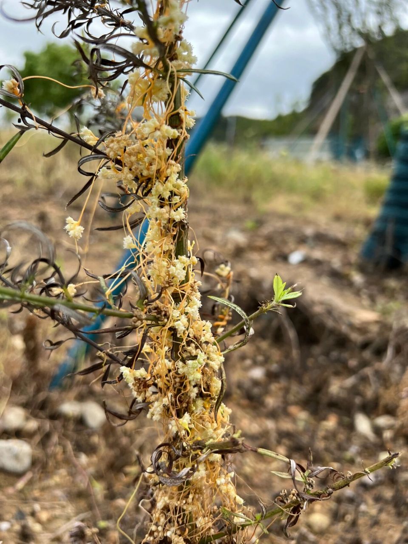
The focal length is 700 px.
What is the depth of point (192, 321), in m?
0.357
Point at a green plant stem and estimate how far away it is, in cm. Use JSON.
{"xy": [250, 318], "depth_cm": 35.2}
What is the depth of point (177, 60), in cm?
33.1
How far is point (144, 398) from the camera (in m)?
0.360
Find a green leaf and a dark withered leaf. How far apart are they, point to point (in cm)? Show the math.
Green leaf: pixel (208, 72), depth ≈ 33.0 cm
Dark withered leaf: pixel (120, 226), depth ≈ 35.1 cm
Difference in the image plane ≈ 8.4 cm
Depth difference = 35.1 - 33.0 = 2.1 cm
Straight-line distance = √(difference in the image plane² + depth difference²) = √(8.4² + 2.1²) = 8.7 cm
